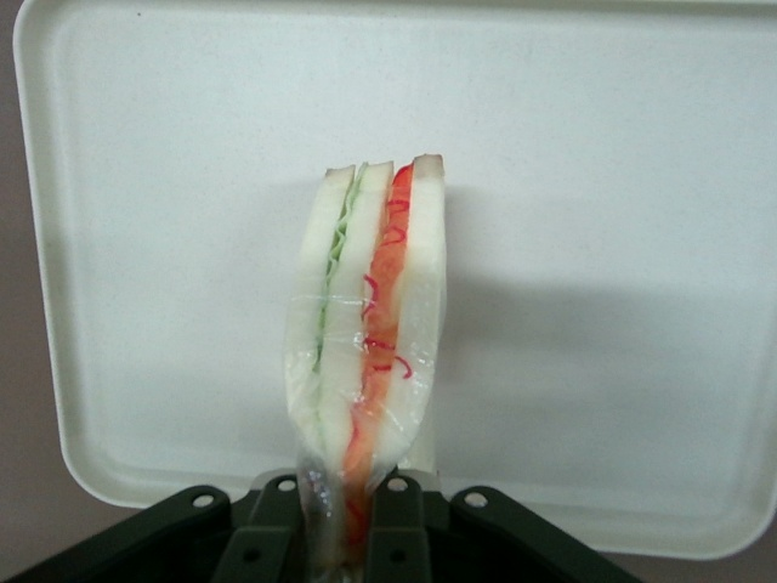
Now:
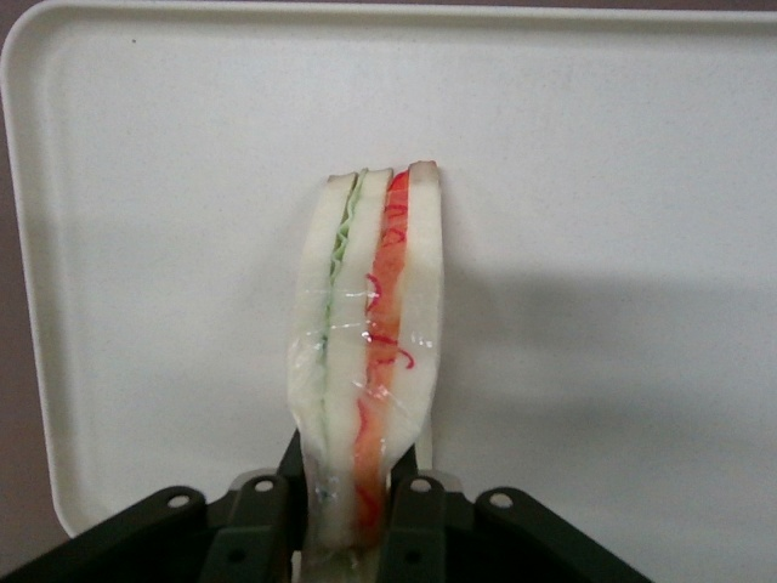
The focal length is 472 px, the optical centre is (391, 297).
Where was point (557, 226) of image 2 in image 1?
[522, 183]
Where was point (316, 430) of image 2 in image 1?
moved
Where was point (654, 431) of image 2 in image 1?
[609, 365]
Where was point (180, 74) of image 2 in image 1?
[182, 45]
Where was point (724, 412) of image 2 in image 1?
[667, 346]
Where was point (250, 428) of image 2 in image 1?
[248, 374]
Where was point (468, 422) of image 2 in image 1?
[446, 362]
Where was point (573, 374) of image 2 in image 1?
[538, 316]
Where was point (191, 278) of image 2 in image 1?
[192, 235]
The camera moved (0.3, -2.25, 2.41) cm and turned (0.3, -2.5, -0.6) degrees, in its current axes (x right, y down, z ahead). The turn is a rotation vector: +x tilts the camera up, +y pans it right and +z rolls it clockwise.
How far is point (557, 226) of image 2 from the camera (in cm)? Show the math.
Same point in image 1: (522, 183)
Lens distortion: small
Corrected for the turn = (522, 183) rotated by (-0.3, 2.5, 0.6) degrees = (545, 186)
Parallax in y = 186 - 226 = -40 px
Pixels from centre = 186 - 297 = -111 px
Depth = (focal length × move down - pixels from centre × move ahead) / parallax = (472 × (-2.25) - (-111) × 2.41) / (-40) = (-1062 - (-267.51)) / (-40) = -794.49 / (-40) = 19.9 cm
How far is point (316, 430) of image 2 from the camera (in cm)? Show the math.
Same point in image 1: it moved, so can't triangulate
Depth by eye ≈ 13.5 cm
